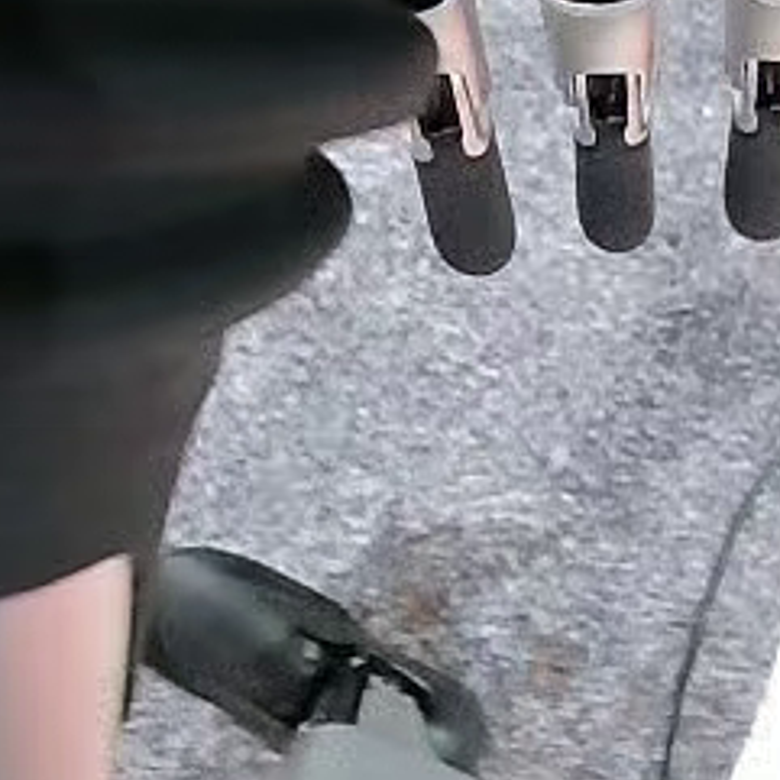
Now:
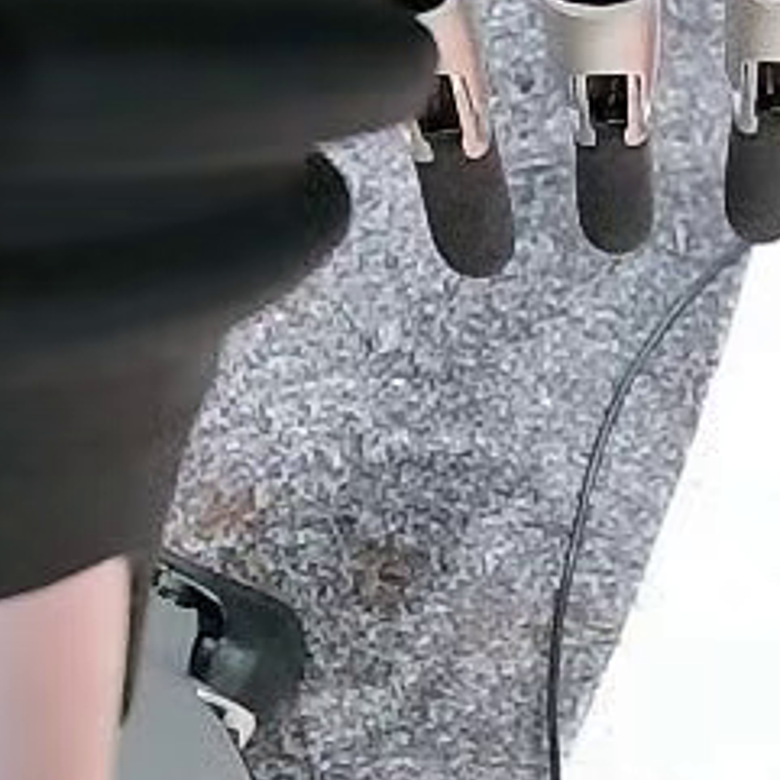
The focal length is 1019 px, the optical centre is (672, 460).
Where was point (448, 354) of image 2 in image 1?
[607, 473]
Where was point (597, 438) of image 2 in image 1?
[728, 545]
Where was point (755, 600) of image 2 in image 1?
out of view
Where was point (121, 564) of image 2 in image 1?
on the gripper
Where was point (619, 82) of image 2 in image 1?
on the gripper
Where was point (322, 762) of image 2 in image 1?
out of view
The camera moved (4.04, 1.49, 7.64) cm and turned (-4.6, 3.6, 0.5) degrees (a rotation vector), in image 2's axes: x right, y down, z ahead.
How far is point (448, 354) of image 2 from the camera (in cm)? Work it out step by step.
Match in image 1: (607, 473)
Lens distortion: small
Corrected for the turn = (607, 473) rotated by (4.6, -3.6, -0.5) degrees = (542, 392)
Parallax in x = 542 − 448 = 94 px
Pixels from centre = 542 − 672 = -130 px
Depth = (focal length × move right − pixels from centre × move ahead) ÷ parallax = (1019 × 4.04 − (-130) × 7.64) ÷ 94 = (4116.76 − (-993.2)) ÷ 94 = 5109.96 ÷ 94 = 54.4 cm
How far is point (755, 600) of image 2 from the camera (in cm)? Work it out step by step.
Match in image 1: out of view, so can't triangulate
Estimated depth ≈ 60.8 cm
